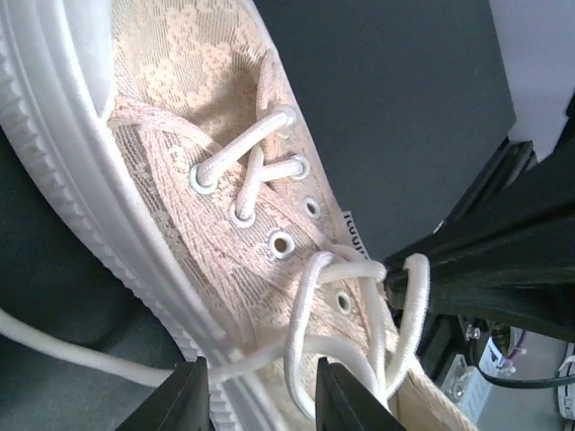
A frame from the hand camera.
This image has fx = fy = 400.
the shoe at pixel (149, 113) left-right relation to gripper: Left
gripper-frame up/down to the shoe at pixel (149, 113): 58 mm up
